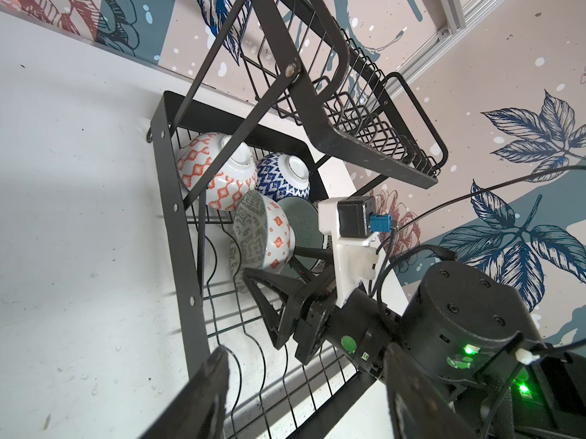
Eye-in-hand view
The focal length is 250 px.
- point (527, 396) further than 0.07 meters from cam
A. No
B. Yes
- B
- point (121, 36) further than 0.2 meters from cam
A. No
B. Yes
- B
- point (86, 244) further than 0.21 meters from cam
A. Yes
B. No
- A
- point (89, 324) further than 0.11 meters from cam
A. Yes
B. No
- A
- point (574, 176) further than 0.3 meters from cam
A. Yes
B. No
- A
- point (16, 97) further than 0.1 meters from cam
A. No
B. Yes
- B
